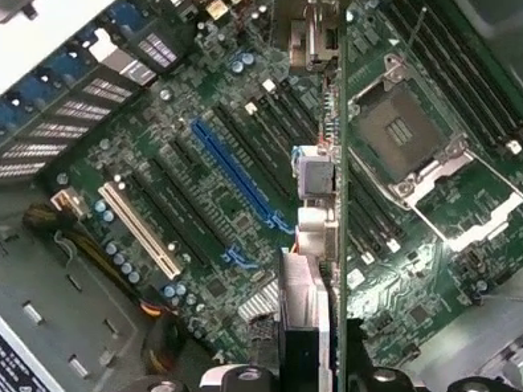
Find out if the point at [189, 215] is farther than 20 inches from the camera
No.

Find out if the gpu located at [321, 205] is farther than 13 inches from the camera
No.

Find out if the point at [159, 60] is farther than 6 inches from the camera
Yes.

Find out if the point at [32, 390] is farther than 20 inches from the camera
No.

